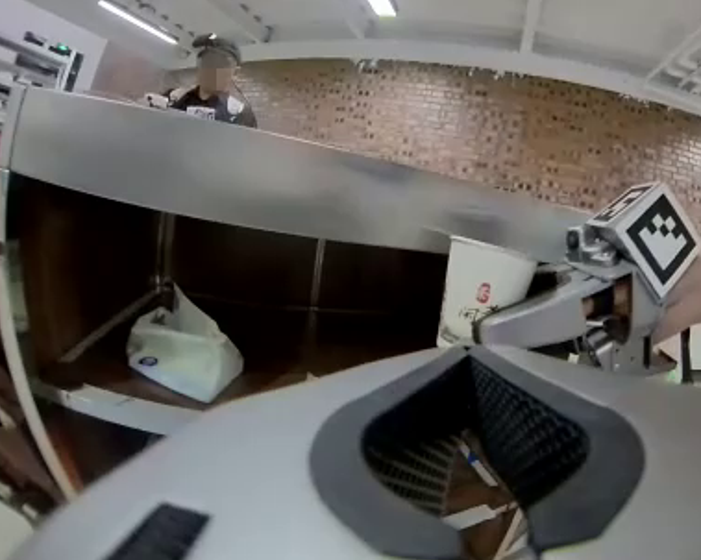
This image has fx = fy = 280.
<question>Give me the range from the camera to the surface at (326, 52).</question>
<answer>2.26 m</answer>
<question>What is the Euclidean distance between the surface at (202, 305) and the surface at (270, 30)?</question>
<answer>3.47 m</answer>
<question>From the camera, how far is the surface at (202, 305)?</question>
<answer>0.61 m</answer>
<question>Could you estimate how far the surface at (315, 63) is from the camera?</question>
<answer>2.37 m</answer>
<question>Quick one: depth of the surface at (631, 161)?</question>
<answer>1.32 m</answer>
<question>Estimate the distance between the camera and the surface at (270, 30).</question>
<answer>2.53 m</answer>
